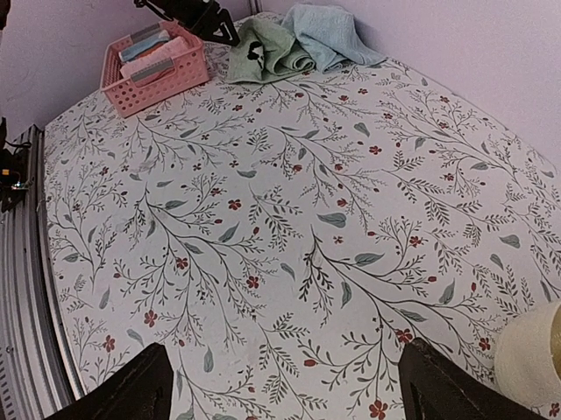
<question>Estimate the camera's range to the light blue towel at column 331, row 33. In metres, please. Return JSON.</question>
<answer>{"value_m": 0.471}</answer>
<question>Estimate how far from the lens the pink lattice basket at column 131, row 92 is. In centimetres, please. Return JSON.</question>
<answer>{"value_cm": 47.5}</answer>
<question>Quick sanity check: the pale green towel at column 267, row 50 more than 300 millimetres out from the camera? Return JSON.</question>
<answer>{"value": true}</answer>
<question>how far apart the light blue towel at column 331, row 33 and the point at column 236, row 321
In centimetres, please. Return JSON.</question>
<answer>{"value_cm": 48.7}</answer>
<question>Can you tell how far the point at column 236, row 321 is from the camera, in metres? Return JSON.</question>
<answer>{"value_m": 0.282}</answer>
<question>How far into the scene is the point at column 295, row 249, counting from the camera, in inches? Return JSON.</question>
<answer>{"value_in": 12.6}</answer>
